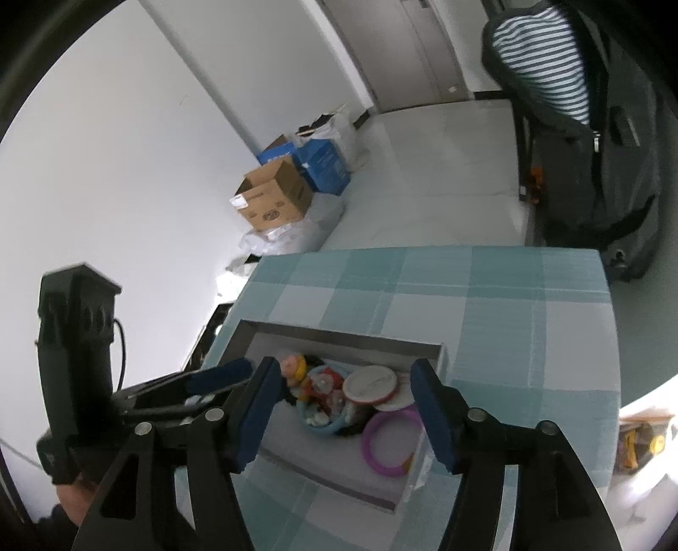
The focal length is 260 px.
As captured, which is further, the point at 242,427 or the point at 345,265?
the point at 345,265

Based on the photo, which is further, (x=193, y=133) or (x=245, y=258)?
(x=245, y=258)

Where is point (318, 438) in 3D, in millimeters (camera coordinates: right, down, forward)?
(-23, 120, 193)

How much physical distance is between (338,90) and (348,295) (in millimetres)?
2078

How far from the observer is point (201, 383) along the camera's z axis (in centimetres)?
17.4

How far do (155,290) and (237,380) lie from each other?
90.5 cm

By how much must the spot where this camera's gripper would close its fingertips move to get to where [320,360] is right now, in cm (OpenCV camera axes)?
(-2.4, 2.4, 10.4)

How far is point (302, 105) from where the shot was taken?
1.336 metres

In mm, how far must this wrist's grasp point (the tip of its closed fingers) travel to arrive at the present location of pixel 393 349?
45

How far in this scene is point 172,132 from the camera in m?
0.733

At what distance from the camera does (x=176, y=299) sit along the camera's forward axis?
0.895m

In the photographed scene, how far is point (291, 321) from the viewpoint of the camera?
0.955 feet

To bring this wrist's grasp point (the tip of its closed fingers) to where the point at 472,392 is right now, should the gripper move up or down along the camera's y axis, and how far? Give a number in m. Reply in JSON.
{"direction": "down", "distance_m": 0.036}

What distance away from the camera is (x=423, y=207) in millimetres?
969

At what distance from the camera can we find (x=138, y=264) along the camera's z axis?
29.33 inches

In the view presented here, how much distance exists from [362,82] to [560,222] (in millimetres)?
2296

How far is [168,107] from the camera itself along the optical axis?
2.201 ft

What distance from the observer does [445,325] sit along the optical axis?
21.0 centimetres

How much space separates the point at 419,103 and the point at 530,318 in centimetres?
233.8

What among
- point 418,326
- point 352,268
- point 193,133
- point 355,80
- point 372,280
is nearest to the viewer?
point 418,326

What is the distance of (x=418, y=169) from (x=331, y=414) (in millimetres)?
1240

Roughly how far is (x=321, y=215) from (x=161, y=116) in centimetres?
84.3

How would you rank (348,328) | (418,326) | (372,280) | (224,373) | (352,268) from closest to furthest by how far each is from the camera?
(224,373) < (418,326) < (348,328) < (372,280) < (352,268)

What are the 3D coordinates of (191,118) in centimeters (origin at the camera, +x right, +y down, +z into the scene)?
(-65.8, -74.9, 77.9)

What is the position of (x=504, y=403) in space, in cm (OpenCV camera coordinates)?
(11.3, 7.8, 14.9)

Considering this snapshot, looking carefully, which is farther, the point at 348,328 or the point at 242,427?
the point at 348,328

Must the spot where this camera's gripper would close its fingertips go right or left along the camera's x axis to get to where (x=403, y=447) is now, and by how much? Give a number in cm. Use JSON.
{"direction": "right", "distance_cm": 4.0}
